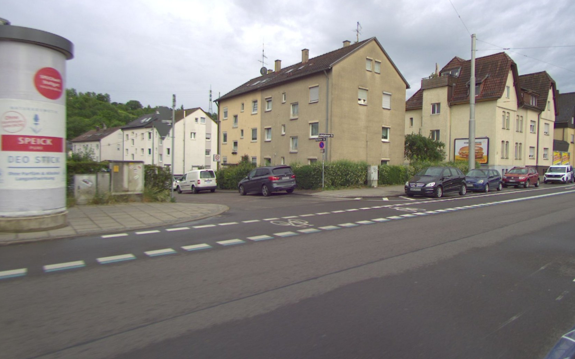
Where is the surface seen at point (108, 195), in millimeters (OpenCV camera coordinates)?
(-6095, 509, 11960)

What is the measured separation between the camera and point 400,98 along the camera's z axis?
29.3m

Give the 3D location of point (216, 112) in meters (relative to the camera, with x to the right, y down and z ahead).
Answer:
(-8.26, -7.54, 40.39)

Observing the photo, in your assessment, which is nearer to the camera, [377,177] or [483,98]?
[377,177]

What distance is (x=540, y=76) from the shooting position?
44.4 meters

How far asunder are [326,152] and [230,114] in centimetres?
1632

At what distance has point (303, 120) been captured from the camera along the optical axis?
27.5 metres

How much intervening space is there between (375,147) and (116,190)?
810 inches

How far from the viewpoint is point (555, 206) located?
13.1 metres

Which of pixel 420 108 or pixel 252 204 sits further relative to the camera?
pixel 420 108

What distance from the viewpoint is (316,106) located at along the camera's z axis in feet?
85.7

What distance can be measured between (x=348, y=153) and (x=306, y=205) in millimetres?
13395

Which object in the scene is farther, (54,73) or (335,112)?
(335,112)

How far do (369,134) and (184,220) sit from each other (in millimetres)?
20498

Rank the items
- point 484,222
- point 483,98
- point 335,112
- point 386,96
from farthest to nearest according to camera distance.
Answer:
point 483,98 → point 386,96 → point 335,112 → point 484,222

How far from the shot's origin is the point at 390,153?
94.8 feet

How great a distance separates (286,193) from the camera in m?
19.8

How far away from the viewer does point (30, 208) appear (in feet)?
25.0

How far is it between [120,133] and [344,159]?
72.4 meters

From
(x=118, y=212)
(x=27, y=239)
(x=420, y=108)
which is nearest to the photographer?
(x=27, y=239)

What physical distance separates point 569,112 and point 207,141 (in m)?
58.2

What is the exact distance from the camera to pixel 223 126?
39.2 m

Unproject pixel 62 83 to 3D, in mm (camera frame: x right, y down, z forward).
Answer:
(-5215, -2161, 8061)
